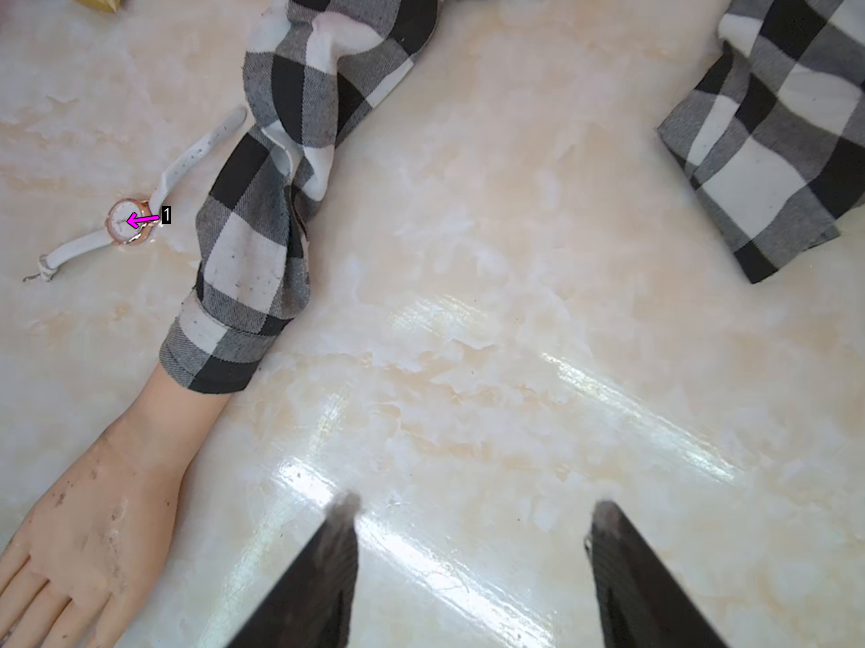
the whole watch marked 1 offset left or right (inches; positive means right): -9.2
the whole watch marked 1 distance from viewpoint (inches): 12.3
